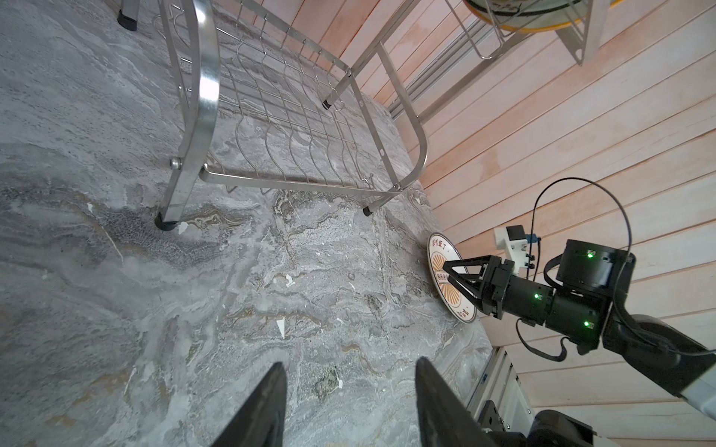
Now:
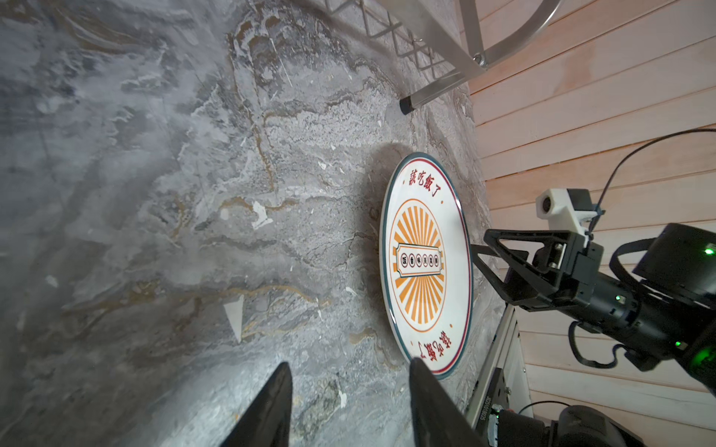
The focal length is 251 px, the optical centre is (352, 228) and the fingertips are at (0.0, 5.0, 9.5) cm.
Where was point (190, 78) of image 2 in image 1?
[260, 227]
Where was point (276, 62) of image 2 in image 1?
[292, 210]
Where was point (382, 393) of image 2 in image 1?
[368, 388]
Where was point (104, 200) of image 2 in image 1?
[236, 277]
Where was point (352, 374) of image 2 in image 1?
[345, 369]
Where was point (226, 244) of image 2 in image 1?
[276, 293]
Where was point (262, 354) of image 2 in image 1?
[294, 346]
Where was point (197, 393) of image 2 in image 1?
[268, 358]
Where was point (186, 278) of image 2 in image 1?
[262, 308]
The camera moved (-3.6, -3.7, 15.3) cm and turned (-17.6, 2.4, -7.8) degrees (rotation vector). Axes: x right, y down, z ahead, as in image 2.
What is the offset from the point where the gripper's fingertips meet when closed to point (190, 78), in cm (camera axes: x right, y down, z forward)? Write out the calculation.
Match in image 1: (260, 227)
Lens distortion: small
With the camera's turn undone = (260, 227) rotated by (17.6, -2.4, 7.8) degrees = (249, 132)
Disparity in x = 249 - 190 = 59 px
Pixels from centre = 249 - 352 = -103 px
Depth = (focal length * move right - pixels from centre * move ahead) / disparity = (251 * (-3.6) - (-103) * 15.3) / 59 = (-903.6 - (-1575.9)) / 59 = 672.3 / 59 = 11.4 cm
Right of the camera: about -7.3 cm
Down from the camera: about -6.4 cm
From the fingertips = (right, down, depth) - fingertips = (-7.3, -6.4, 11.4) - (0.0, 5.0, 9.5) = (-7.3, -11.4, 1.9) cm
Between the fingers? no
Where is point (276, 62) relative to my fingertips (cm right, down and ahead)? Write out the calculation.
Match in image 1: (292, 210)
Lens distortion: small, but non-square pixels can throw off triangulation
Depth: about 15.1 cm
Right of the camera: about -4.5 cm
Down from the camera: about -9.4 cm
From the fingertips = (right, down, depth) - fingertips = (-4.5, -9.4, 15.1) - (0.0, 5.0, 9.5) = (-4.5, -14.4, 5.6) cm
Between the fingers? no
